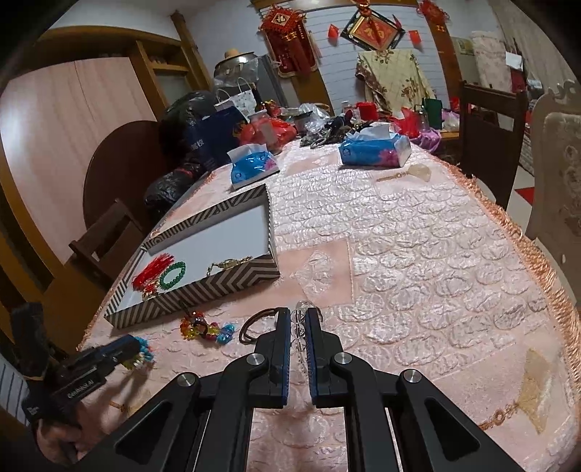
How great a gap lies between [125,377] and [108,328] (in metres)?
0.166

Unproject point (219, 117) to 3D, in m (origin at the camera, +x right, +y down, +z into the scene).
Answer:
(-0.314, -0.607, 0.793)

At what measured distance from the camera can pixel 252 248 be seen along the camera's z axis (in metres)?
0.327

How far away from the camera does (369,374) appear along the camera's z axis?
6.7 cm

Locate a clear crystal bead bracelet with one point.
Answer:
(300, 327)

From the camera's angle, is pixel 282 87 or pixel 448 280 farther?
pixel 282 87

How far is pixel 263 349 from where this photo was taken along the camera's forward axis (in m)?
0.086

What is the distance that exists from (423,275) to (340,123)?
61.6 cm

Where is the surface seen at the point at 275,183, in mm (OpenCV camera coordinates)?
(-41, -176, 507)

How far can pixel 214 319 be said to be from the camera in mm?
247

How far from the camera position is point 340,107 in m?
2.314

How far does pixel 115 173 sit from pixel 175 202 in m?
0.528

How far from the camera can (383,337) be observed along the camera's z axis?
0.541ft

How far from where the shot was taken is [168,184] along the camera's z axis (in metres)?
0.936

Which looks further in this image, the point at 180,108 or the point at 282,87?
the point at 282,87

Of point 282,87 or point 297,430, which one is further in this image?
point 282,87

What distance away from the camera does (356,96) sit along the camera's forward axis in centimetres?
218.4

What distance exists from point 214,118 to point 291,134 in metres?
0.347
